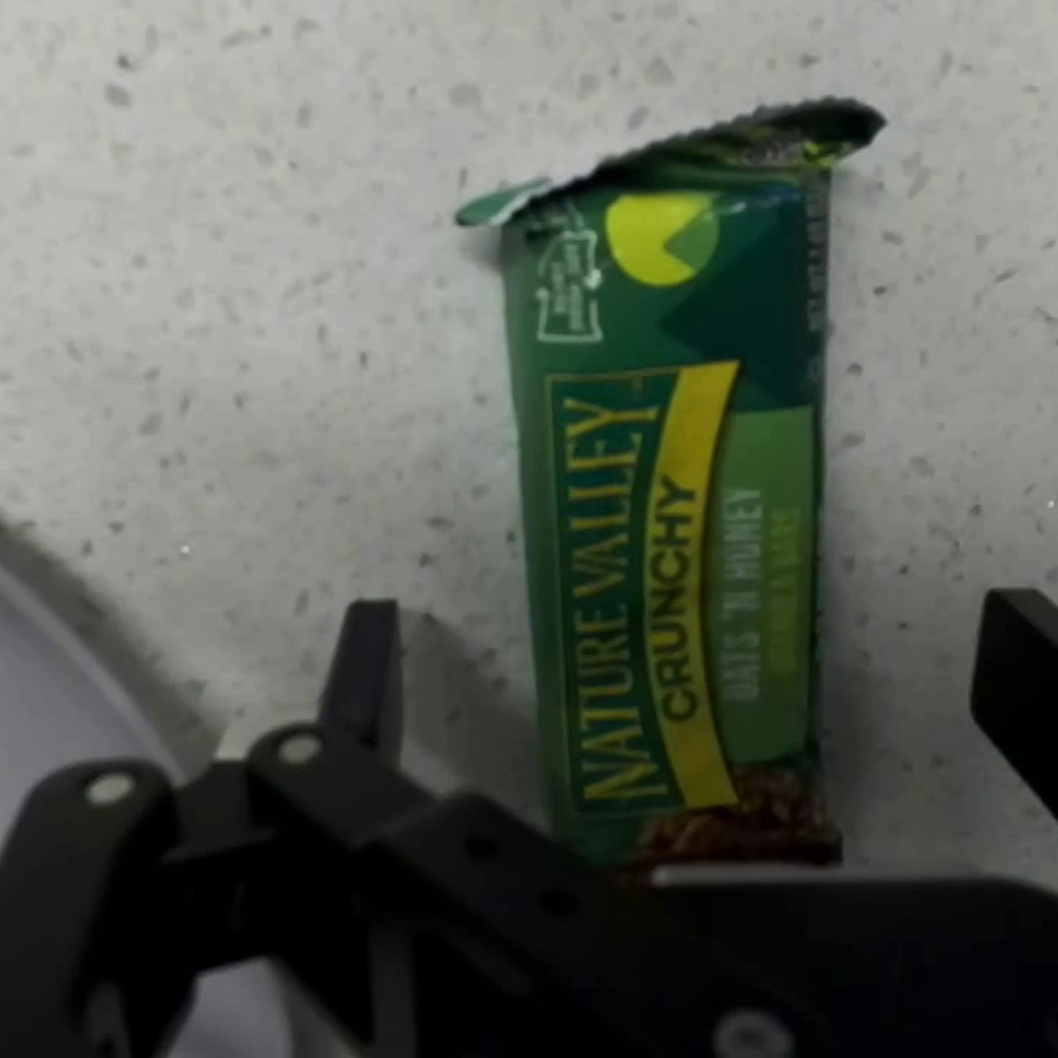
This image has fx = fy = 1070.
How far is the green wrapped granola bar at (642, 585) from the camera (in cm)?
15.1
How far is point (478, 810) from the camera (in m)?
0.095
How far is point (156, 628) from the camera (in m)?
0.167
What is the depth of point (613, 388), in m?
0.138
